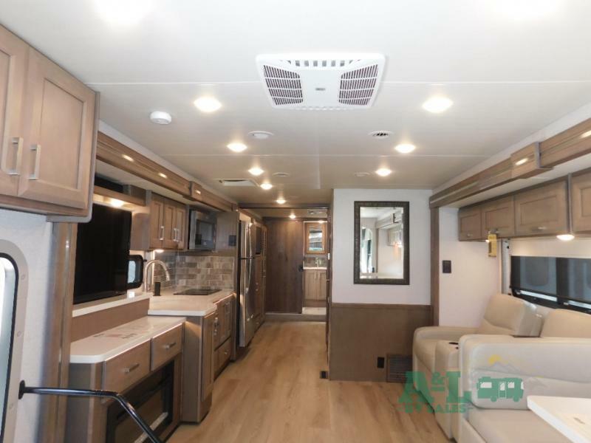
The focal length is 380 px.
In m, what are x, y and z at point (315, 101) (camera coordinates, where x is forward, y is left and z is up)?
(1.80, -0.10, 0.56)

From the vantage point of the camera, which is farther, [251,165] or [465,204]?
[465,204]

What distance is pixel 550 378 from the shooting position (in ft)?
7.39

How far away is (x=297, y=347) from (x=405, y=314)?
1983 mm

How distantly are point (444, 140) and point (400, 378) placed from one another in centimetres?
283

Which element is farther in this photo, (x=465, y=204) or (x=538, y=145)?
(x=465, y=204)

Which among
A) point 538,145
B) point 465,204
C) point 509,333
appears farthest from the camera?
point 465,204

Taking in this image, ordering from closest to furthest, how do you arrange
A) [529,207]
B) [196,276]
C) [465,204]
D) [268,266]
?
[529,207] < [465,204] < [196,276] < [268,266]

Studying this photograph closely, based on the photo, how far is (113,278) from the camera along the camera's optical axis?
8.66ft

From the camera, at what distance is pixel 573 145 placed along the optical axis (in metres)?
1.87

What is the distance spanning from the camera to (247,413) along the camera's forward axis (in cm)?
336

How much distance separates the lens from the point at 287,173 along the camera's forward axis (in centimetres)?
356

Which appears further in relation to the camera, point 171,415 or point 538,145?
point 171,415

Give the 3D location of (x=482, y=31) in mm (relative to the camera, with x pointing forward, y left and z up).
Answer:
(1269, -618, 631)

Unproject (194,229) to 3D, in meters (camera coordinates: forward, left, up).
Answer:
(4.27, 1.13, -0.09)

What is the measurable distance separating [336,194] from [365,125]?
7.52 feet

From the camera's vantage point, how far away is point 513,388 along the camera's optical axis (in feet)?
7.52

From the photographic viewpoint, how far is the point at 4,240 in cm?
157

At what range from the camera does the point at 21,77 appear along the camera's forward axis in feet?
4.39

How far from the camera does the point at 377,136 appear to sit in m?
2.39

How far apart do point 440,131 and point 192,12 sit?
5.28ft

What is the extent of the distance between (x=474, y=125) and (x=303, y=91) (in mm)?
1092

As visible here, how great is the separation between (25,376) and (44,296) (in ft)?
1.17
